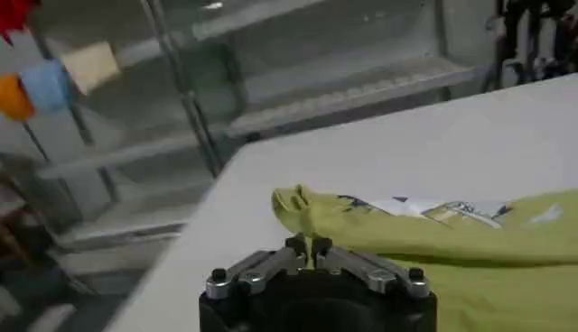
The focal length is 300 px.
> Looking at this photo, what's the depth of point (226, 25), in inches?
39.8 in
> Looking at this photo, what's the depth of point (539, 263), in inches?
9.1 in
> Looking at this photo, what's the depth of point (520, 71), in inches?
41.6 in
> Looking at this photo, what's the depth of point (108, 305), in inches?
62.6 in
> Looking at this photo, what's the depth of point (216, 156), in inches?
43.7 in
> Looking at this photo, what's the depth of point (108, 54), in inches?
44.2 in
